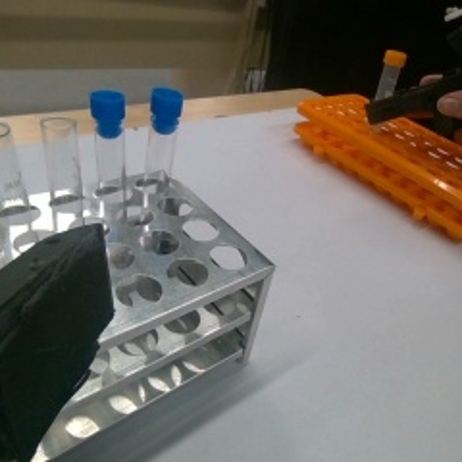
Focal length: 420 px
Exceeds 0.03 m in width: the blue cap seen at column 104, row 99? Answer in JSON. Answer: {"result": false}
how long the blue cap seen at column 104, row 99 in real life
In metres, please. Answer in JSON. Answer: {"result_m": 0.021}
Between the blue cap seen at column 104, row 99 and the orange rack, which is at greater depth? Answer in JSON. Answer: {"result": "orange rack"}
